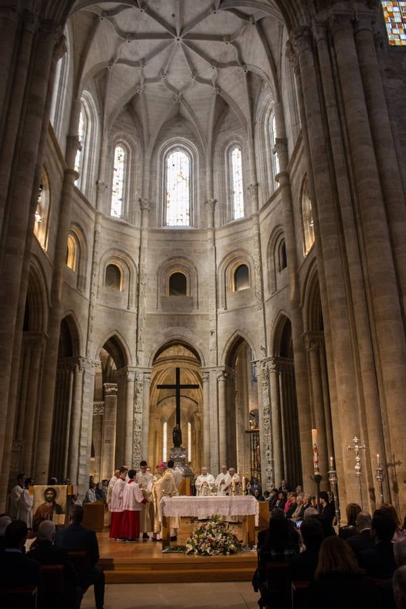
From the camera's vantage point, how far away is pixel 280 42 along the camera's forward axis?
23188 millimetres

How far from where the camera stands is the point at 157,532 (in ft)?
42.9

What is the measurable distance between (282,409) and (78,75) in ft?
55.9

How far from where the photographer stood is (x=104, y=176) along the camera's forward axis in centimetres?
2602

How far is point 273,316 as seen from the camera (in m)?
23.0

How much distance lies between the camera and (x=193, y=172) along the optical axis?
28.7 m

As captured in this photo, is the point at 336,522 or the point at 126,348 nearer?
the point at 336,522

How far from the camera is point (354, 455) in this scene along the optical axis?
1202 cm

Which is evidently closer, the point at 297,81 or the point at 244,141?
the point at 297,81

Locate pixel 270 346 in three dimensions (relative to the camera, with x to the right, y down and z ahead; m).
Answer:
(2.97, 1.84, 22.98)

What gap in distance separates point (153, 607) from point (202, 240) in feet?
69.3

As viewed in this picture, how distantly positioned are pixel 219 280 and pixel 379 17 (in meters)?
13.0

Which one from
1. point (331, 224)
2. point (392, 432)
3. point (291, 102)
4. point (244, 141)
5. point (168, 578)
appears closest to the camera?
point (168, 578)

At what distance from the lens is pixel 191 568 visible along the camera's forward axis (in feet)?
30.7

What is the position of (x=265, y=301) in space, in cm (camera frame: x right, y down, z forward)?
(286, -14, 2381)

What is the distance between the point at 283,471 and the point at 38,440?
9.64 metres

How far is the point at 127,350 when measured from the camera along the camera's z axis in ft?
80.0

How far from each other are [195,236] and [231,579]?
19.7m

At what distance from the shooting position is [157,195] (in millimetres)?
27719

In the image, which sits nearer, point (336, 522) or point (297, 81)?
point (336, 522)

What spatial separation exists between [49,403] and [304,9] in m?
15.7

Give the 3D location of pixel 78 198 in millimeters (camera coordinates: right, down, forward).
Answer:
(-5607, -4756, 23375)

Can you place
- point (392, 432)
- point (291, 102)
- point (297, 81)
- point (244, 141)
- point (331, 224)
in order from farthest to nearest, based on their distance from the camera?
point (244, 141) → point (291, 102) → point (297, 81) → point (331, 224) → point (392, 432)
